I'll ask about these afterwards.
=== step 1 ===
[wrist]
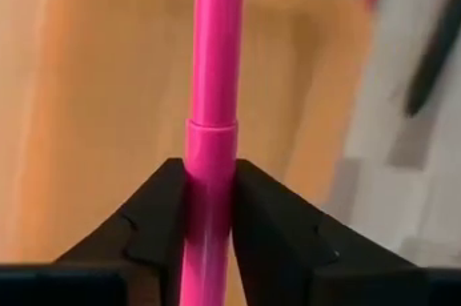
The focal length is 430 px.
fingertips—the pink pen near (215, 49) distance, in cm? 3.8
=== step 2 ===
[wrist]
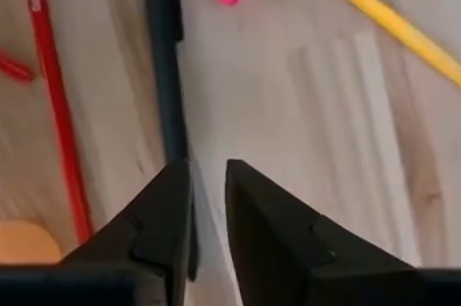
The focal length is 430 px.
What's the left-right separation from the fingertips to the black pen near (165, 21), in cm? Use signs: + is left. 1.4
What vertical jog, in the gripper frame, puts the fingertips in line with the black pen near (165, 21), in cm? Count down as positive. -2.8
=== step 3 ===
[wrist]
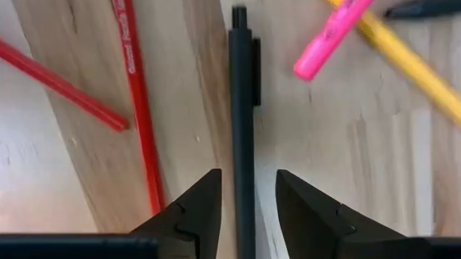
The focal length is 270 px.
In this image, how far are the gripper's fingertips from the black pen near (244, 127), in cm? 2.7
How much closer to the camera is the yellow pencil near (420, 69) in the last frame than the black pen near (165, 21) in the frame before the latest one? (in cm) 5.3
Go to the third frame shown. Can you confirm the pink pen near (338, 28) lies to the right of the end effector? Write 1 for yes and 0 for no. 1
